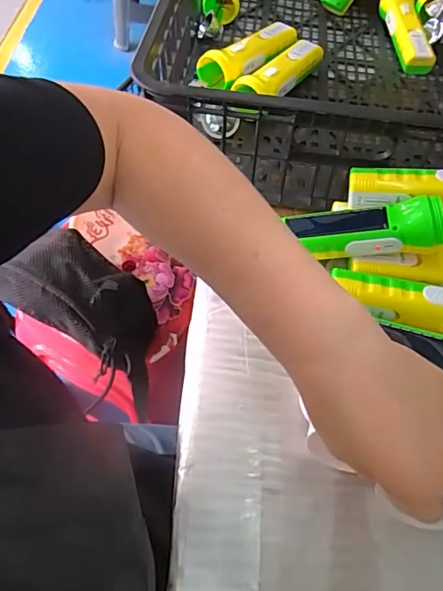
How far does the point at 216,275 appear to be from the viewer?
29.6cm

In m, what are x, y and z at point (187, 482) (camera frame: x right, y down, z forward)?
(-0.022, 0.128, 0.369)

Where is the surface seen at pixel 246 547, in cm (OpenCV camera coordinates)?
(1.8, 16.1, 34.6)

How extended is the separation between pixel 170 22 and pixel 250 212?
30.4 cm

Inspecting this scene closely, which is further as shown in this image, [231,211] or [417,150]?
[417,150]

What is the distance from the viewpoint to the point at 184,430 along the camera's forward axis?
388 mm

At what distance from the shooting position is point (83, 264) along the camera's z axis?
2.127 ft

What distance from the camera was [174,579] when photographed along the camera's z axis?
1.123 feet

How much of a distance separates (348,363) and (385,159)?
237 millimetres

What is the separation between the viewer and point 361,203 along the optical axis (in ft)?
1.398

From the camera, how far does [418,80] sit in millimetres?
577

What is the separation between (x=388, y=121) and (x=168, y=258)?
0.440m

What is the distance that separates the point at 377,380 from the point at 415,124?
9.08 inches

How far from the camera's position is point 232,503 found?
1.177ft

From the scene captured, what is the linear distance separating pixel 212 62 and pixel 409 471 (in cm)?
47.8

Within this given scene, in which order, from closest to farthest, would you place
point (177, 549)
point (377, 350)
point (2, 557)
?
point (2, 557) → point (377, 350) → point (177, 549)

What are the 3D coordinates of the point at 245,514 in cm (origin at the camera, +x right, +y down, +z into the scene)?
(1.9, 14.5, 35.5)

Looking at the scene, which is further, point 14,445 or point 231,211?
point 231,211

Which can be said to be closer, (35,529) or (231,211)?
(35,529)

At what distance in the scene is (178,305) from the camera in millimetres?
706

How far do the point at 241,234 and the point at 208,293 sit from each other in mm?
167

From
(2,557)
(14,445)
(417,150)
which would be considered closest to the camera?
(2,557)

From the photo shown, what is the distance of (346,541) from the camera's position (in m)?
0.351
